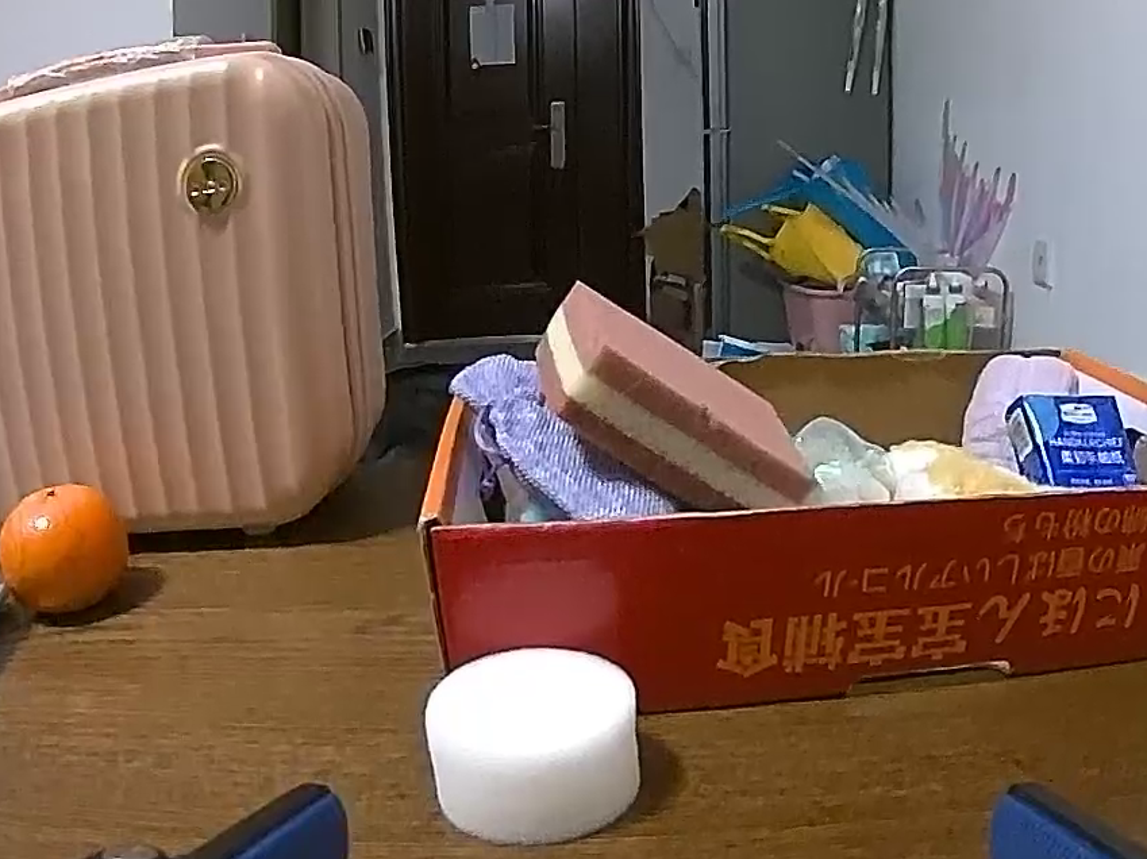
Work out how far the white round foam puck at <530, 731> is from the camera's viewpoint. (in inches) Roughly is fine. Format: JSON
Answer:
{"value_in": 11}
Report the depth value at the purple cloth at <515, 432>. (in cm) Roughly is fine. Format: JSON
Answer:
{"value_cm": 37}
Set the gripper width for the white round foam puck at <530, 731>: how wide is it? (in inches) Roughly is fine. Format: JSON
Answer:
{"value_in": 2}
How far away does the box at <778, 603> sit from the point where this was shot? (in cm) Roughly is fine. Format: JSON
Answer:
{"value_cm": 32}
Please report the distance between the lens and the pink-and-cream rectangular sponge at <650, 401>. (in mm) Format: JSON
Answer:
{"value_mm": 339}
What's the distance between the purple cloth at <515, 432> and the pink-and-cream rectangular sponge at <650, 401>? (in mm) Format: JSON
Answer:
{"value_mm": 60}
